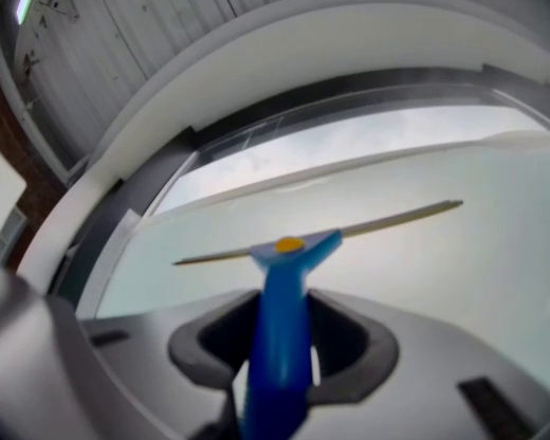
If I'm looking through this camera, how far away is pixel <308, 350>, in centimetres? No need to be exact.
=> 7 cm
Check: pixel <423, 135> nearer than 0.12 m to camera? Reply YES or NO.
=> NO
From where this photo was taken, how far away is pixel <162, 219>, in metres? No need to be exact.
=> 0.37 m
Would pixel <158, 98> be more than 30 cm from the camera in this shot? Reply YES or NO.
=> YES
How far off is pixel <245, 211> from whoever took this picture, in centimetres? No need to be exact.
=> 26 cm
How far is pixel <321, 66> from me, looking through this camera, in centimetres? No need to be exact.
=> 47 cm
